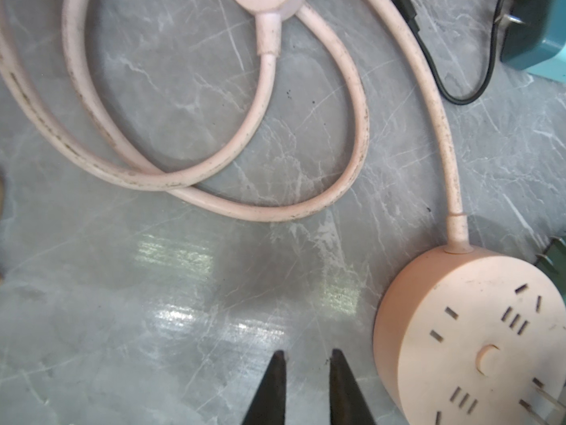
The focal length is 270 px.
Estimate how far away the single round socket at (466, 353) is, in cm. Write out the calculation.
True size ≈ 10.5 cm
Edge pixels: (374, 326), (564, 382)
Size in the image = √((564 − 374)² + (382 − 326)²) = 198 px
Depth = focal length × true size ÷ size in the image = 270 × 10.5 ÷ 198 = 14.3 cm
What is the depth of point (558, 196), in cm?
17.0
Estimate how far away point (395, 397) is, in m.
0.13
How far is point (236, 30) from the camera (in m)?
0.13
